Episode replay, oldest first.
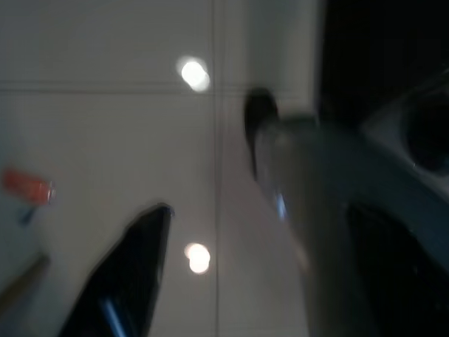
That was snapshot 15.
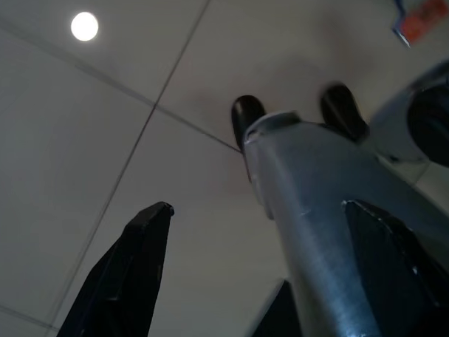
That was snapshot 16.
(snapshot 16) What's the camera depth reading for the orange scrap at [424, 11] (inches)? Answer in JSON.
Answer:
{"estimate_in": 23.3}
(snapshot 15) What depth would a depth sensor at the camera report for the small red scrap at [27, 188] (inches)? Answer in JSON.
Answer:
{"estimate_in": 25.7}
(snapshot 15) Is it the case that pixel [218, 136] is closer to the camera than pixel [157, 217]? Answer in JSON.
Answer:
{"estimate": false}
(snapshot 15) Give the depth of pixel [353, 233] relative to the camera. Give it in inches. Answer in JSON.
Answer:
{"estimate_in": 3.9}
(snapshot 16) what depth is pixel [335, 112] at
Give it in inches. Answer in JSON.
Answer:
{"estimate_in": 23.2}
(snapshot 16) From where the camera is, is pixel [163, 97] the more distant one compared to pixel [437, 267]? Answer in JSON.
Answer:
{"estimate": true}
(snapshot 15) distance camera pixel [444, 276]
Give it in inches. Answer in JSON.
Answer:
{"estimate_in": 2.6}
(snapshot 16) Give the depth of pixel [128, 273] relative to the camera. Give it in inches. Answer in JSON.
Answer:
{"estimate_in": 2.9}
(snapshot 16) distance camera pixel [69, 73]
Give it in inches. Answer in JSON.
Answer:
{"estimate_in": 23.0}
